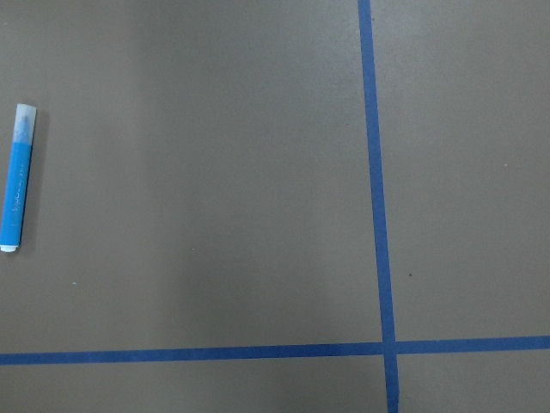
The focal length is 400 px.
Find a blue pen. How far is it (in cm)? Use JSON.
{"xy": [26, 114], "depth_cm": 36.0}
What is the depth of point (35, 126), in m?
0.37
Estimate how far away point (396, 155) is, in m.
0.33
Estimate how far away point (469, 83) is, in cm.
32.4
